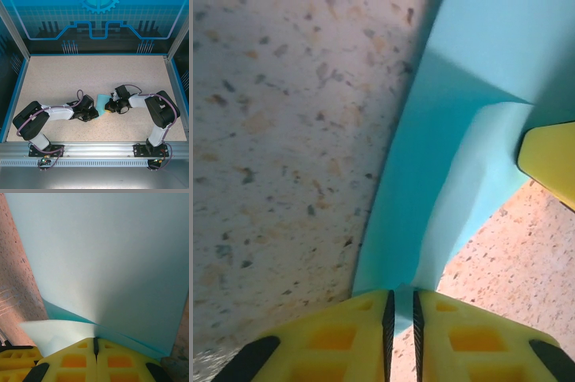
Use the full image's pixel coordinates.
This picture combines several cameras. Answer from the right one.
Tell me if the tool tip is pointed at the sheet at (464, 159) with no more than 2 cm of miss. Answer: No
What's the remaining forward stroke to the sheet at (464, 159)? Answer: 2.7 cm
